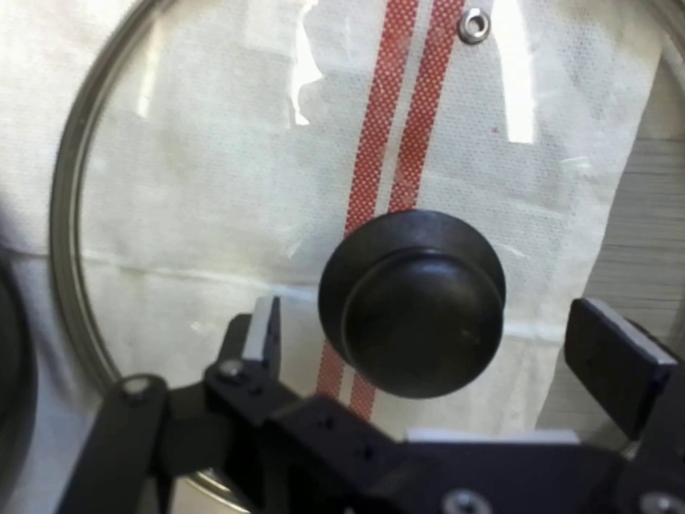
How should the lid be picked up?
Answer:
Grip it by the central knob and lift it gently, since the glass could break.
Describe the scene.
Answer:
A clear glass lid with a metal rim and a black knob lies over a white cloth with red stripes. Black gripper parts reach in from the bottom of the view, and a grey surface shows at the right. Part of a dark object is visible at the left edge.
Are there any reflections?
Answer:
Yes, bright glare shows on the glass near the top of the image.
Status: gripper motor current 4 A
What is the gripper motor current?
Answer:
The gripper motor current is 4 A.
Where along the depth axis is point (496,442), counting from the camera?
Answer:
0.098 metres.
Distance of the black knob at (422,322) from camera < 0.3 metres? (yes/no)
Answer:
Yes.
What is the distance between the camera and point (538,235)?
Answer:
0.198 metres.
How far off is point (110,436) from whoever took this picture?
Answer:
0.092 metres.
